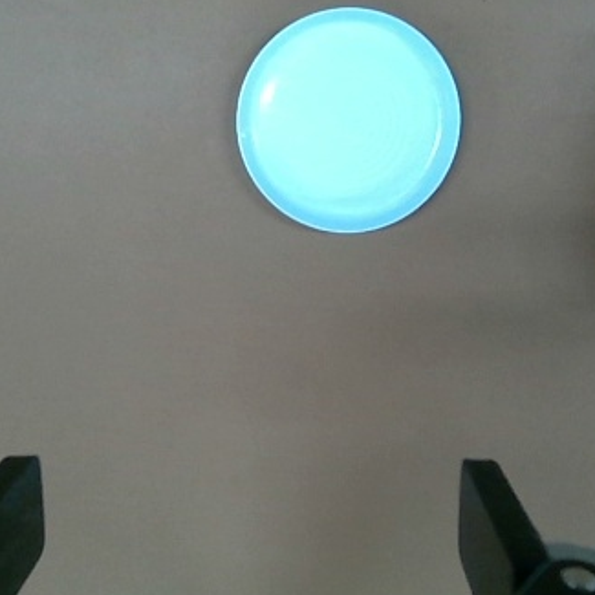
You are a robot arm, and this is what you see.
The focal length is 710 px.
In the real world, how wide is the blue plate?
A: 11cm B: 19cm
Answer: B
